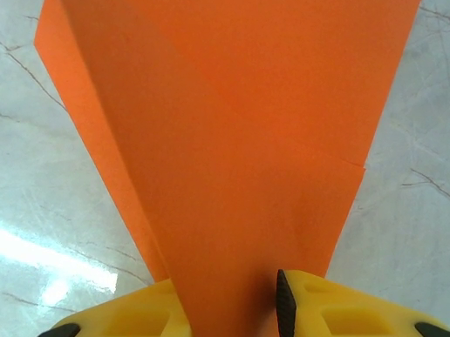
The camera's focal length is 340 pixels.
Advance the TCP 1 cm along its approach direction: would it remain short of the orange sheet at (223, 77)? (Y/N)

Y

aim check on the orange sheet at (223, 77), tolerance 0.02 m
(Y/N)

N

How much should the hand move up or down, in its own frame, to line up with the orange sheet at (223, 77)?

5.2 cm up

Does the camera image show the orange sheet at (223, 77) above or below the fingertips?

above

